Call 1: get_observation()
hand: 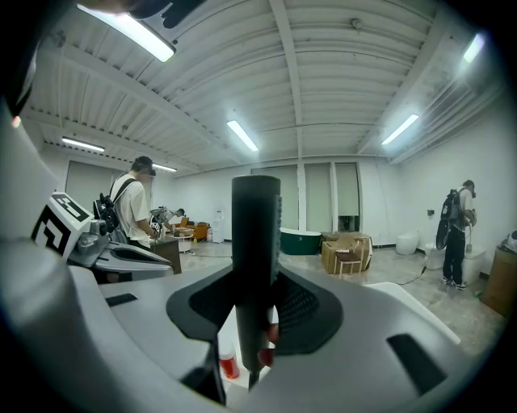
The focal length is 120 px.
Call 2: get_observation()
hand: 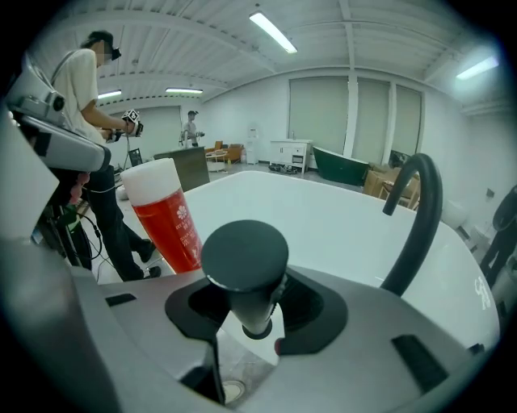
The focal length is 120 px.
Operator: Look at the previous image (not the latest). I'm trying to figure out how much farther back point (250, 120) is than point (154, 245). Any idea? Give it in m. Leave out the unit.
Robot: 1.02
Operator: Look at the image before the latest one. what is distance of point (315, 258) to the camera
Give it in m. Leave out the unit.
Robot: 2.70
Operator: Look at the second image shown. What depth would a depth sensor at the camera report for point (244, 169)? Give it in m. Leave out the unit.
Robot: 3.37
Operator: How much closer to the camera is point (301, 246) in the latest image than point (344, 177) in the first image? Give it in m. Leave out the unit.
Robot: 2.45
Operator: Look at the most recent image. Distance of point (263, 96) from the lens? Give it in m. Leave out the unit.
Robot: 3.04
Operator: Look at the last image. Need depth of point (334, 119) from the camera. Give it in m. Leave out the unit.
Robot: 2.41
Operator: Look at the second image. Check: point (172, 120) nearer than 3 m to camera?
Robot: no
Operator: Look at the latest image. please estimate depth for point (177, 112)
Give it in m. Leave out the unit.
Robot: 4.02
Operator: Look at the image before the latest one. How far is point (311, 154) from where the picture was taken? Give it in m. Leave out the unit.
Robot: 3.26
